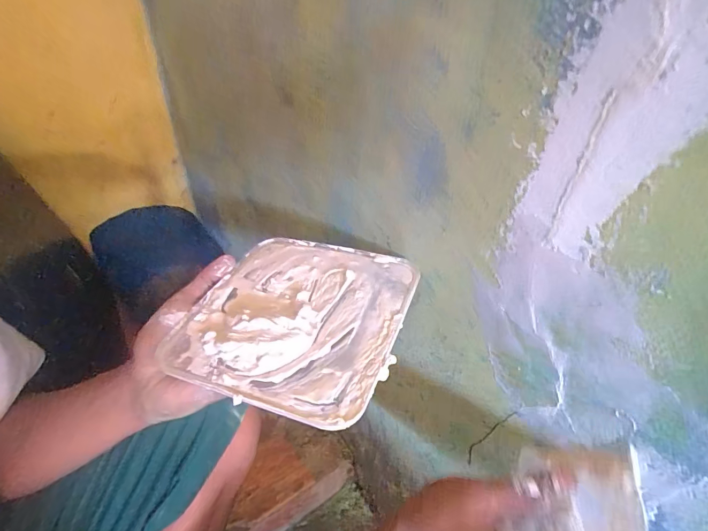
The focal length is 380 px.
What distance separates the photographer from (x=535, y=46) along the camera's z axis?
0.641 ft

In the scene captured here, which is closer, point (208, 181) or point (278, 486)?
point (278, 486)

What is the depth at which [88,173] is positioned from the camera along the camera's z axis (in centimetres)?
94.2

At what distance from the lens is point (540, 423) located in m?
0.27

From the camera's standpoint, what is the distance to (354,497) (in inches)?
26.01

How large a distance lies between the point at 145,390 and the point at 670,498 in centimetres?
33.5

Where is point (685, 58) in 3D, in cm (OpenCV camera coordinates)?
(13.1, -8.2, 15.0)

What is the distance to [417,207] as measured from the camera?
30.8cm

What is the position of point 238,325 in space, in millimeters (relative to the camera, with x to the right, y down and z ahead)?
(-85, 44, 280)

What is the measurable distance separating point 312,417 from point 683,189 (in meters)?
0.21

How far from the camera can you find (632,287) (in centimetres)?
19.2

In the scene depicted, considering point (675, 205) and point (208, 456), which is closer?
point (675, 205)

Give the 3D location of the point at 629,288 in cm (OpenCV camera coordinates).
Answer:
(13.9, 1.2, 19.3)

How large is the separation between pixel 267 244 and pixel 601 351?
28.5 cm

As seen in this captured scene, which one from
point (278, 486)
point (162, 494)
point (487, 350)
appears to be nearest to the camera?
point (487, 350)

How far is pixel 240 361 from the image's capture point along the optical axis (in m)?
0.26

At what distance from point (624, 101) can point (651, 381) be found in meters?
0.14

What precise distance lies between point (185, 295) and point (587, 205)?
294 millimetres

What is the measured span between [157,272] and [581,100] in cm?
96.6

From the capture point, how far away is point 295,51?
41.2 centimetres

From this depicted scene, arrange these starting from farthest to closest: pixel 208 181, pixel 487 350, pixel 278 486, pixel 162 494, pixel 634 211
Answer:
pixel 208 181, pixel 278 486, pixel 162 494, pixel 487 350, pixel 634 211

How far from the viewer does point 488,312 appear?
277 mm

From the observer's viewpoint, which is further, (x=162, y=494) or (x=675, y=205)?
(x=162, y=494)
